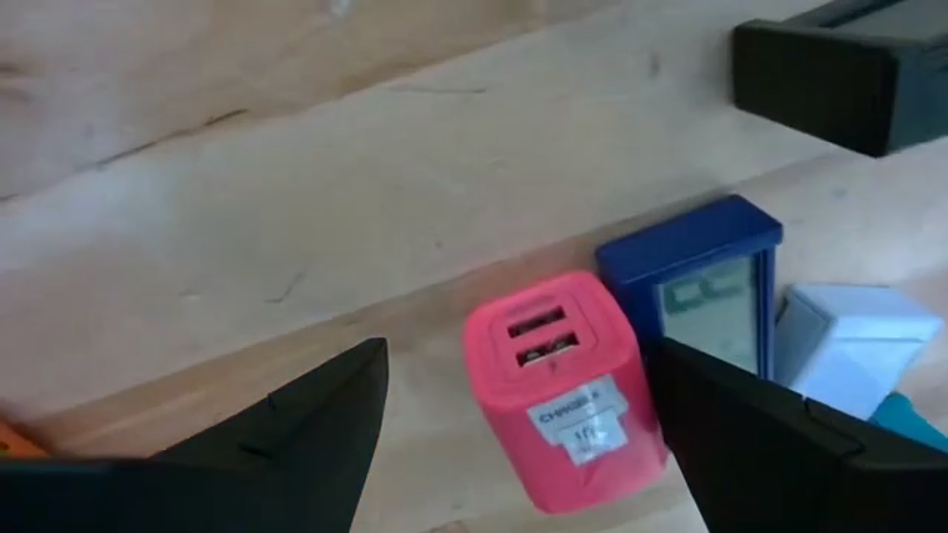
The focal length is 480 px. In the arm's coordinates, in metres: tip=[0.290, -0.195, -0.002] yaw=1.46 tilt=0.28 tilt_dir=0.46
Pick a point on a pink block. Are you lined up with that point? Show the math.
Pink block: at (563, 393)
Going straight down, the gripper lands at: (522, 354)
Offset right in the image ≈ 0.002 m
Offset up in the image ≈ 0.013 m (as if seen from straight overhead; perspective puts the point's pixel below the landing spot)
Image right, in the arm's axes = (cos(yaw), sin(yaw)) = (cos(1.46), sin(1.46)) = (0.111, 0.994)
Image up, in the arm's axes = (-sin(yaw), cos(yaw)) = (-0.994, 0.111)
Move = offset right × image right + offset up × image up = 0.002 × (0.111, 0.994) + 0.013 × (-0.994, 0.111) = (-0.013, 0.003) m
New position = tip + move = (0.290, -0.195) + (-0.013, 0.003) = (0.277, -0.192) m
Length of the move = √((-0.013)² + 0.003²) = 0.013 m
Lined up (within 0.02 m)? 0.013 < 0.02, so yes
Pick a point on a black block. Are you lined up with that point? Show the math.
Black block: at (845, 74)
Going straight down, the gripper lands at: (522, 354)
Offset right in the image ≈ 0.040 m
Offset up in the image ≈ 0.063 m
Image right, in the arm's axes = (cos(yaw), sin(yaw)) = (cos(1.46), sin(1.46)) = (0.111, 0.994)
Image up, in the arm's axes = (-sin(yaw), cos(yaw)) = (-0.994, 0.111)
Move = offset right × image right + offset up × image up = 0.040 × (0.111, 0.994) + 0.063 × (-0.994, 0.111) = (-0.058, 0.047) m
New position = tip + move = (0.290, -0.195) + (-0.058, 0.047) = (0.232, -0.148) m
Length of the move = √((-0.058)² + 0.047²) = 0.075 m
Lined up (within 0.02 m)? 0.075 ≥ 0.02, so no
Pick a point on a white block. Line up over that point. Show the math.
White block: at (850, 341)
Going straight down, the gripper lands at: (522, 354)
Offset right in the image ≈ 0.079 m
Offset up in the image ≈ 0.000 m
Image right, in the arm's axes = (cos(yaw), sin(yaw)) = (cos(1.46), sin(1.46)) = (0.111, 0.994)
Image up, in the arm's axes = (-sin(yaw), cos(yaw)) = (-0.994, 0.111)
Move = offset right × image right + offset up × image up = 0.079 × (0.111, 0.994) + 0.000 × (-0.994, 0.111) = (0.009, 0.079) m
New position = tip + move = (0.290, -0.195) + (0.009, 0.079) = (0.299, -0.116) m
Length of the move = √(0.009² + 0.079²) = 0.080 m
Lined up already (within 0.02 m)? 0.080 ≥ 0.02, so no
